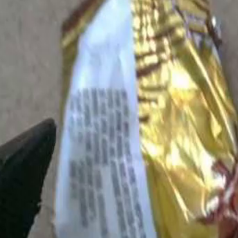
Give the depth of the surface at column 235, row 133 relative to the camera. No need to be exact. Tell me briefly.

From the viewpoint of this photo, the surface at column 235, row 133 is 13 cm away.

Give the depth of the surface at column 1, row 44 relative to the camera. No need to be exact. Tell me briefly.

From the viewpoint of this photo, the surface at column 1, row 44 is 18 cm away.

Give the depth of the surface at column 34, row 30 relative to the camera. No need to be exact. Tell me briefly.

From the viewpoint of this photo, the surface at column 34, row 30 is 18 cm away.

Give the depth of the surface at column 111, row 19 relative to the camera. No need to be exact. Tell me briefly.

From the viewpoint of this photo, the surface at column 111, row 19 is 15 cm away.

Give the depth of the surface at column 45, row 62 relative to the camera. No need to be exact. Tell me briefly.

From the viewpoint of this photo, the surface at column 45, row 62 is 17 cm away.

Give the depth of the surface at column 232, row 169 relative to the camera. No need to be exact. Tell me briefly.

From the viewpoint of this photo, the surface at column 232, row 169 is 12 cm away.

